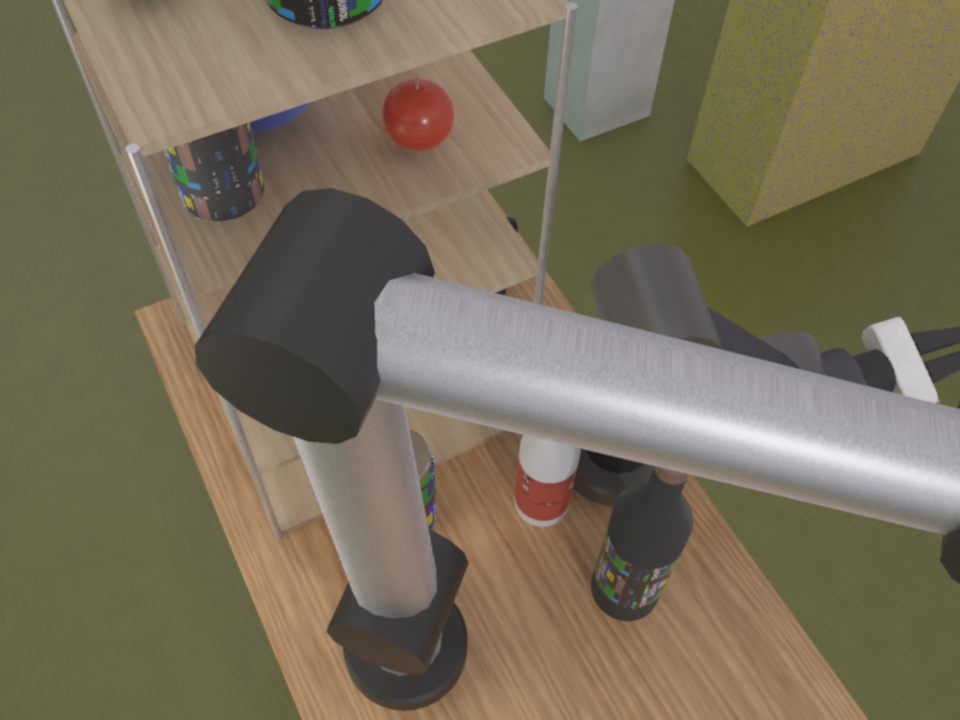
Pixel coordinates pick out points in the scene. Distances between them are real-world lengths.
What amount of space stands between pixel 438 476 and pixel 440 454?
2.6cm

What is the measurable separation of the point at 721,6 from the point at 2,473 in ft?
8.017

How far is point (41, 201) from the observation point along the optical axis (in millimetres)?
2540

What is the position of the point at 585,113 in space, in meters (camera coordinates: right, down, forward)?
(0.285, -0.665, 2.616)

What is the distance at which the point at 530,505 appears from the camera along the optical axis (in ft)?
3.526

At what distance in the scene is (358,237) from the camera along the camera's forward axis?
0.524 m

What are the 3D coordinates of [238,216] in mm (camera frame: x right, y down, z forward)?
(-189, -112, 760)

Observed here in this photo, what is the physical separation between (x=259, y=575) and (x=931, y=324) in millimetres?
1901

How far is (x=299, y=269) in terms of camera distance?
0.508 m

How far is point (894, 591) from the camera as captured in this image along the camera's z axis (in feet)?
6.527

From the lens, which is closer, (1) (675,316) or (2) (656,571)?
(1) (675,316)

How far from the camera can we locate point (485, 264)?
0.935m

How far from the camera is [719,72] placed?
2.386 meters

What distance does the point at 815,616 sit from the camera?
1.957 m

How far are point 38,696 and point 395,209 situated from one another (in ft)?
4.983

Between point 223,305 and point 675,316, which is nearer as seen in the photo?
point 223,305
